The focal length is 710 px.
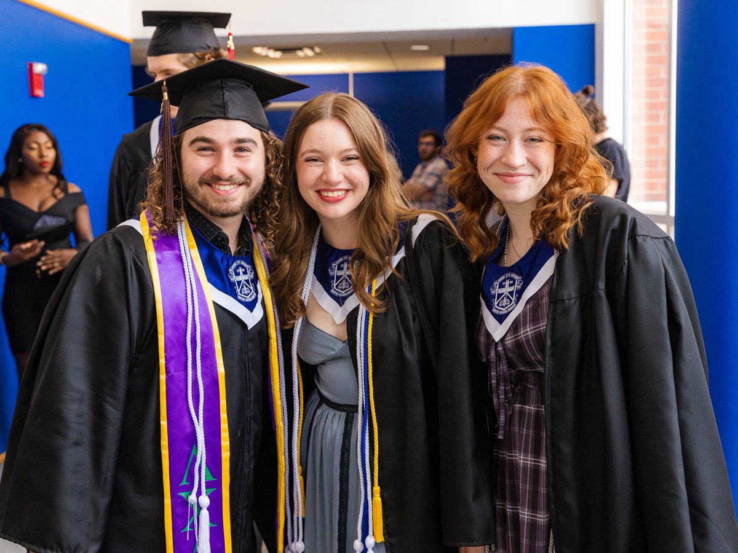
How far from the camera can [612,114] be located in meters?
6.11

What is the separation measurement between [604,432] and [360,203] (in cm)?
87

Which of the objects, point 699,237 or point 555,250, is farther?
point 699,237

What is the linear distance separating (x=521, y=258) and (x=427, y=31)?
16.7 ft

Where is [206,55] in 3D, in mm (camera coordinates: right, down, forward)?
(-668, -911, 2914)

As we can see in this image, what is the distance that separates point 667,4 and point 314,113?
407 cm

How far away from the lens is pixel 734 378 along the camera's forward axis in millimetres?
1914

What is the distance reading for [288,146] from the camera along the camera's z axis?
2.01 metres

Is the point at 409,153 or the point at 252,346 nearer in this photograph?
the point at 252,346

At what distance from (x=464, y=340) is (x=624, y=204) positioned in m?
0.50

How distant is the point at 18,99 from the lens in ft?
15.0

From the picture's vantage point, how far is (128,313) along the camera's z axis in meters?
1.66

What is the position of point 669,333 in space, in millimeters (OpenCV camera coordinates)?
(662, 125, 1559)

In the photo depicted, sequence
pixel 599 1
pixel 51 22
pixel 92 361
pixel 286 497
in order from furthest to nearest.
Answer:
1. pixel 599 1
2. pixel 51 22
3. pixel 286 497
4. pixel 92 361

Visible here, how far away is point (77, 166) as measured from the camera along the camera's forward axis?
212 inches

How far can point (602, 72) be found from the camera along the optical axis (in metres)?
6.05

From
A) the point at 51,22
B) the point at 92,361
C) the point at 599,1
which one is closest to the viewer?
the point at 92,361

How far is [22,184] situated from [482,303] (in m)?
3.24

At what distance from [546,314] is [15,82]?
13.7 ft

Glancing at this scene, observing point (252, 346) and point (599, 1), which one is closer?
point (252, 346)

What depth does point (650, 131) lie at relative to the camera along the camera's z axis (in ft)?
17.7

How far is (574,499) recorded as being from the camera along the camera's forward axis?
5.29 feet

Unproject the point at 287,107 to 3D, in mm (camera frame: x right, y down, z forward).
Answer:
(-1197, -2489, 10383)
